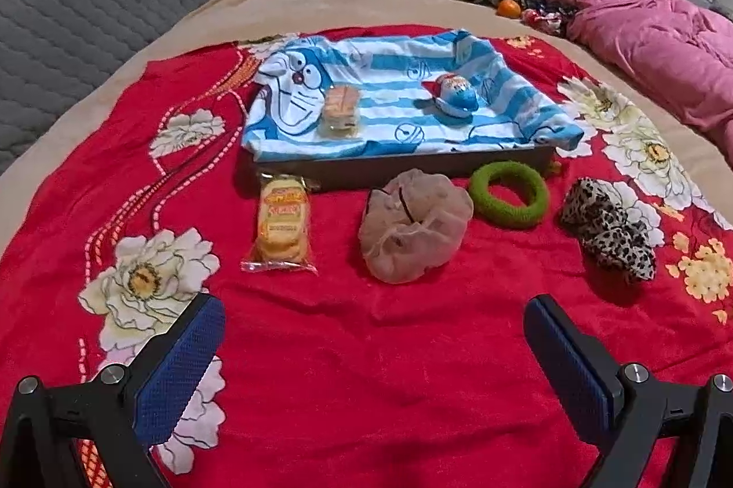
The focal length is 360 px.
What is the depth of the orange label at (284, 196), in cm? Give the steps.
Physical span ≈ 3.4 cm
Endpoints: (264, 198), (305, 195)
Span in pixels = √((305 - 264)² + (198 - 195)²) = 41 px
Depth = focal length × physical span / span in pixels = 360 × 3.4 / 41 = 29.9 cm
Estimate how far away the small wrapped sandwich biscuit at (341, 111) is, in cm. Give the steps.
Physical span ≈ 3.8 cm
Endpoints: (322, 110), (358, 112)
Span in pixels = √((358 - 322)² + (112 - 110)²) = 36 px
Depth = focal length × physical span / span in pixels = 360 × 3.8 / 36 = 38.0 cm
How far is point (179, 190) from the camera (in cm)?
30.9
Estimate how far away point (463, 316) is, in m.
0.222
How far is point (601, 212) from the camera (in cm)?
25.2
